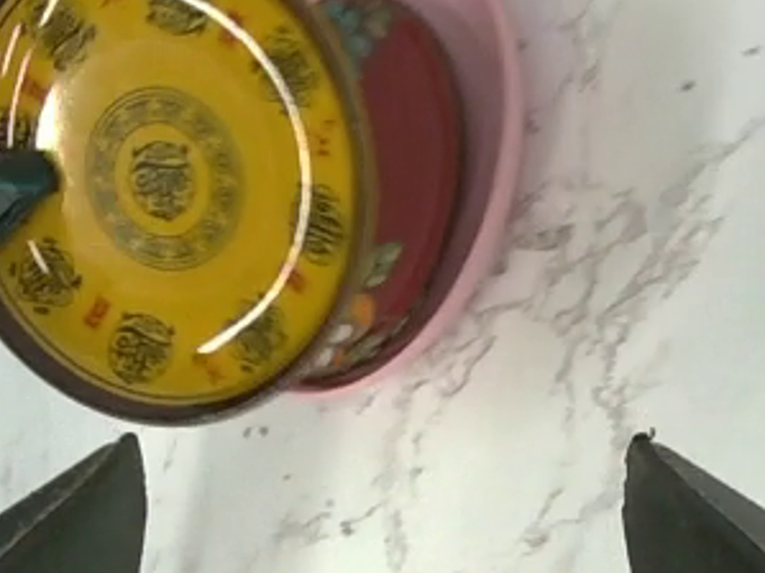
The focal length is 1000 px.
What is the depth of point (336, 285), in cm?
28.4
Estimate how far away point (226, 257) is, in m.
0.30
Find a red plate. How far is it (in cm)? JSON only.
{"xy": [405, 70], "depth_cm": 38.8}
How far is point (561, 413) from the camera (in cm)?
34.3
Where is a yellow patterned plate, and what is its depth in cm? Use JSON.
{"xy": [126, 42], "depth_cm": 29.7}
